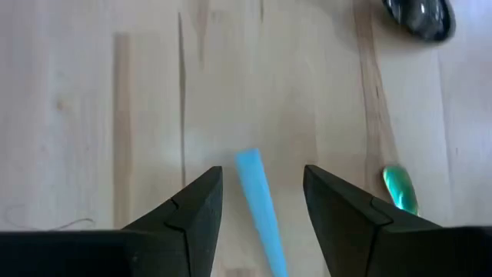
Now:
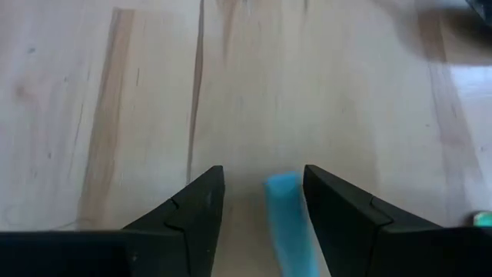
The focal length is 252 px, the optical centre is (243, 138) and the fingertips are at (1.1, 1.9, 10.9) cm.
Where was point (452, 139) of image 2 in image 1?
[374, 115]
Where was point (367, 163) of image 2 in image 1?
[309, 138]
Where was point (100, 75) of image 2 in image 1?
[112, 87]
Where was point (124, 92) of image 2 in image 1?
[131, 98]
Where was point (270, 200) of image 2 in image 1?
[241, 172]
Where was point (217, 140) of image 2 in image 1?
[201, 131]
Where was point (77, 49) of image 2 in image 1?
[91, 69]
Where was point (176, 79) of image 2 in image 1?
[166, 86]
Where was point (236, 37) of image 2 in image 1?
[208, 47]
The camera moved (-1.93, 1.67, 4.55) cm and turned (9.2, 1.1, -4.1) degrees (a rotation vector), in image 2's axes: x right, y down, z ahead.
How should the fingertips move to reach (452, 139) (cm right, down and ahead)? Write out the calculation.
Match in image 1: (374, 115)
Lens distortion: small
With the camera's turn undone = (374, 115) rotated by (-9.2, -1.1, 4.1) degrees = (368, 165)
Shift in x = 368 - 452 = -84 px
Pixels from centre = 368 - 243 = 125 px
Depth = (focal length × move right - pixels from centre × move ahead) / shift = (252 × (-1.93) - 125 × 4.55) / (-84) = (-486.36 - 568.75) / (-84) = -1055.11 / (-84) = 12.6 cm
Right of the camera ≈ 10.6 cm
Down from the camera ≈ 0.1 cm
Offset = (right, down, depth) - fingertips = (10.6, 0.1, 12.6) - (1.1, 1.9, 10.9) = (9.5, -1.8, 1.7) cm
Would the fingertips close on that exact spot? no
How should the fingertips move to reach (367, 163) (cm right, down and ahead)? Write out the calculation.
Match in image 1: (309, 138)
Lens distortion: small
With the camera's turn undone = (309, 138) rotated by (-9.2, -1.1, 4.1) degrees = (303, 183)
Shift in x = 303 - 367 = -64 px
Pixels from centre = 303 - 243 = 60 px
Depth = (focal length × move right - pixels from centre × move ahead) / shift = (252 × (-1.93) - 60 × 4.55) / (-64) = (-486.36 - 273) / (-64) = -759.36 / (-64) = 11.9 cm
Right of the camera = (x - centre x) × depth / focal length = (367 - 243) × 11.9 / 252 = 5.9 cm
Down from the camera = (y - centre y) × depth / focal length = (163 - 138) × 11.9 / 252 = 1.2 cm
Offset = (right, down, depth) - fingertips = (5.9, 1.2, 11.9) - (1.1, 1.9, 10.9) = (4.8, -0.7, 1.0) cm
Would the fingertips close on that exact spot? maybe
